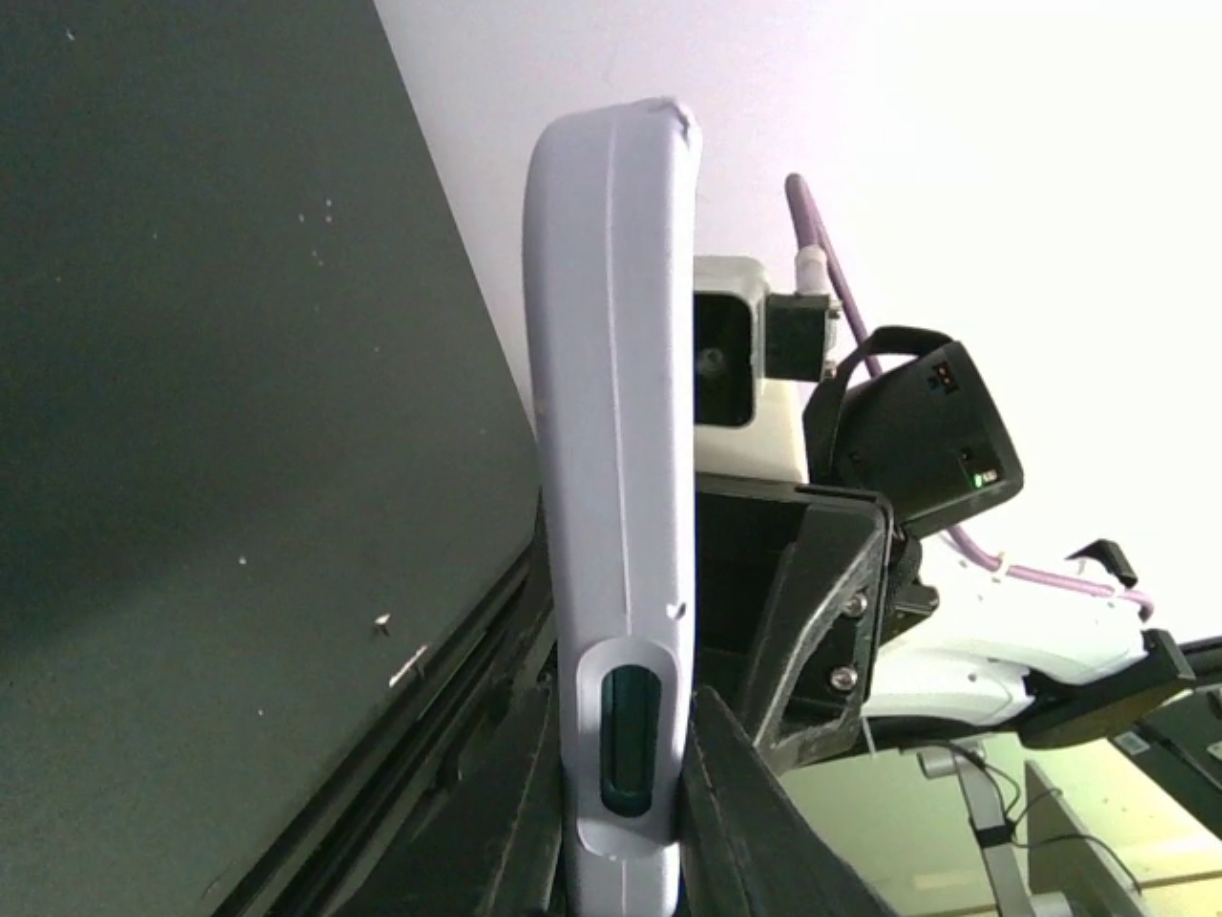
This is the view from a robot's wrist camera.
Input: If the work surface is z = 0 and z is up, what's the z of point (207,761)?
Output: 0.000 m
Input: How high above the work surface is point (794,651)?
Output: 0.211 m
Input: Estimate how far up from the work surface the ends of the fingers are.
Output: 0.193 m
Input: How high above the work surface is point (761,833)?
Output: 0.213 m
